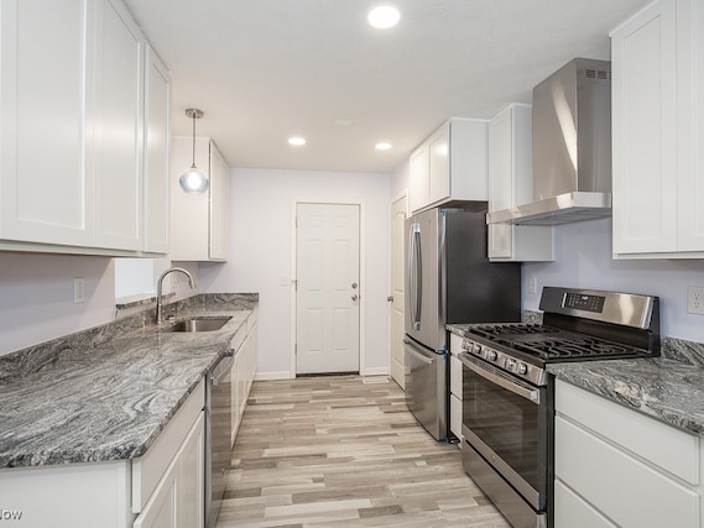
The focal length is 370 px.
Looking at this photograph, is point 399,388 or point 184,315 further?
point 399,388

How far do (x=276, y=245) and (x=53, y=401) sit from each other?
3.25 metres

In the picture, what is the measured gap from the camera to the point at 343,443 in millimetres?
2765

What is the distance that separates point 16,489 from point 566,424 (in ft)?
6.09

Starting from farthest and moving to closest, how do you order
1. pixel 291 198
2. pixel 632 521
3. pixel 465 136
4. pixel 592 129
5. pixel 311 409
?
1. pixel 291 198
2. pixel 311 409
3. pixel 465 136
4. pixel 592 129
5. pixel 632 521

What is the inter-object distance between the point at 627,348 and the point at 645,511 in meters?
0.83

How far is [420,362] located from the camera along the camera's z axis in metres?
3.03

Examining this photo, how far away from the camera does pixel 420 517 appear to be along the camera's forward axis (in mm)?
1965

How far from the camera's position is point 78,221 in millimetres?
1190

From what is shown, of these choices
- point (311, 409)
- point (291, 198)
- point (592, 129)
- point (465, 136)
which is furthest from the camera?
point (291, 198)

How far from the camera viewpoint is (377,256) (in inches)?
177

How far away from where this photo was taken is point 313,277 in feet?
14.5

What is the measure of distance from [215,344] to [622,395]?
6.05 feet

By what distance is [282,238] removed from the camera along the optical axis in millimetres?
4325

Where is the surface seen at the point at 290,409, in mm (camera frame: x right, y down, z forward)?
(-573, 1349, 3397)

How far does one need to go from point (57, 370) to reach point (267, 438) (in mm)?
1727

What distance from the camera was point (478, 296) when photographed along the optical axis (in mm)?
2800

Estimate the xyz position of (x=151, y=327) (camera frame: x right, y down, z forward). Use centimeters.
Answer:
(-140, 44, 256)

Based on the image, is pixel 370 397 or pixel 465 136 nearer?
pixel 465 136

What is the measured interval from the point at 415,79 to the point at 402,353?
2.69 meters

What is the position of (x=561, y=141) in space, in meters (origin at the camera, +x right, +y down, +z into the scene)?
(1.13, -0.66, 2.00)

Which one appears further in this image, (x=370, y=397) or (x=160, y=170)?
(x=370, y=397)

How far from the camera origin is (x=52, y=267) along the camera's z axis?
158cm
